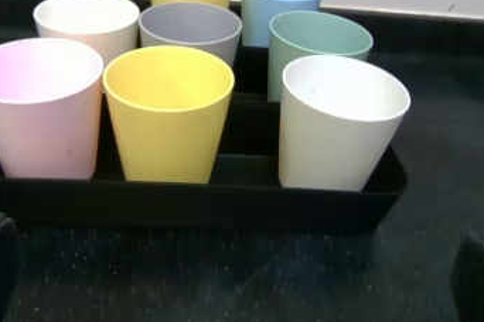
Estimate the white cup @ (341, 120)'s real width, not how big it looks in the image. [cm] approx. 6.5 centimetres
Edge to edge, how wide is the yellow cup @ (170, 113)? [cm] approx. 6.4 centimetres
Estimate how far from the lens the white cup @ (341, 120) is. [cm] approx. 24.2 centimetres
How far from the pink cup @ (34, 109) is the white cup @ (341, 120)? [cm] approx. 16.0 centimetres
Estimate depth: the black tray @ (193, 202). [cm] approx. 26.6 centimetres
